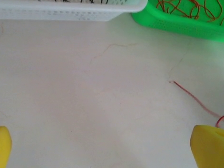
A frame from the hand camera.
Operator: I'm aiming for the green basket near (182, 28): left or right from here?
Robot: Right
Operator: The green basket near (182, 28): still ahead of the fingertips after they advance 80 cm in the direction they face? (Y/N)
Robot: N
